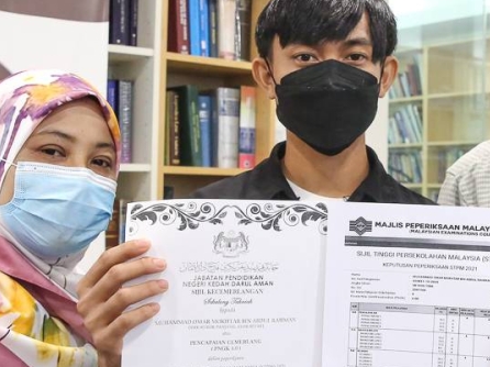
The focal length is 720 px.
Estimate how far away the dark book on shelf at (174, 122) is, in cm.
326.8
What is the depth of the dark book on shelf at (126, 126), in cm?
318.9
